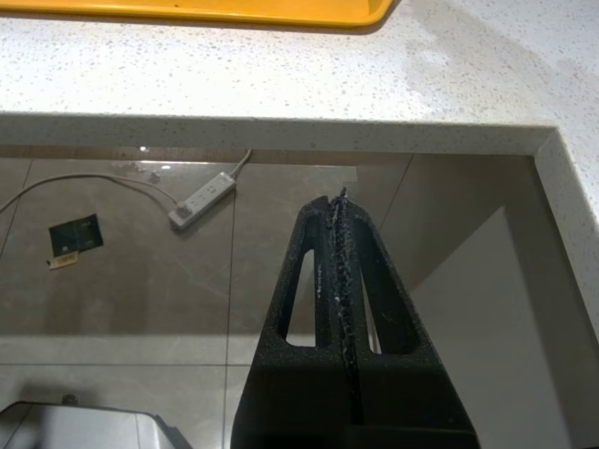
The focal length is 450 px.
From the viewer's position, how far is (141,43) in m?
0.381

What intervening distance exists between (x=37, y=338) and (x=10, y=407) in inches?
9.37

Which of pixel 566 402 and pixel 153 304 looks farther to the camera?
pixel 153 304

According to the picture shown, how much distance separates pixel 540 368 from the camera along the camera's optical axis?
0.427m

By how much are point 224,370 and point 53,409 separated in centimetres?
36.5

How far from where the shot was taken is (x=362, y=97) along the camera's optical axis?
367mm

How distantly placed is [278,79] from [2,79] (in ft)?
0.712

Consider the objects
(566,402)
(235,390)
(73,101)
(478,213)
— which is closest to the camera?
(73,101)

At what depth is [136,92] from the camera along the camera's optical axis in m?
0.353

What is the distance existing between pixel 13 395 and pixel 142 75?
37.84 inches

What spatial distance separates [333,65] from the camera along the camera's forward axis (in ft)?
1.257

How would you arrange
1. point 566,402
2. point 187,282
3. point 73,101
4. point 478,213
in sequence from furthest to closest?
point 187,282 > point 478,213 > point 566,402 > point 73,101

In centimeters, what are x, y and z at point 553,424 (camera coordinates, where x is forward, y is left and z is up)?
(40.8, -23.0, -18.1)

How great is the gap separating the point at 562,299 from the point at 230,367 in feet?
2.700

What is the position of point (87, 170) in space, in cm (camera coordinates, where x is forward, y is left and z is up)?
(132.7, 62.8, 16.1)

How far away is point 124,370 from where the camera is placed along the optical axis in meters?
1.041

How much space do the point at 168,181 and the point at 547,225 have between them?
1106 mm

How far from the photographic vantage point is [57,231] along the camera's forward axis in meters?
1.215

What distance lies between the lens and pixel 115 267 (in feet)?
3.849

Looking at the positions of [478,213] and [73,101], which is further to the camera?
[478,213]

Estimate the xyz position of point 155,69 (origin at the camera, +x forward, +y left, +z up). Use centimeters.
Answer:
(36.7, 11.7, 12.6)

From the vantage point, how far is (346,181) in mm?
1374

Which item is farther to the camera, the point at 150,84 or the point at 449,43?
the point at 449,43
